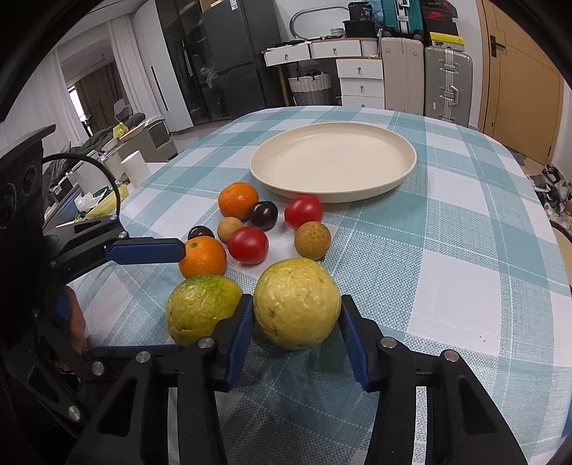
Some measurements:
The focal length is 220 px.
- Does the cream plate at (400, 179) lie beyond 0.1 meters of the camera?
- Yes
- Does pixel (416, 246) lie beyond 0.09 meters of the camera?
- Yes
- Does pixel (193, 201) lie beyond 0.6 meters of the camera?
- No
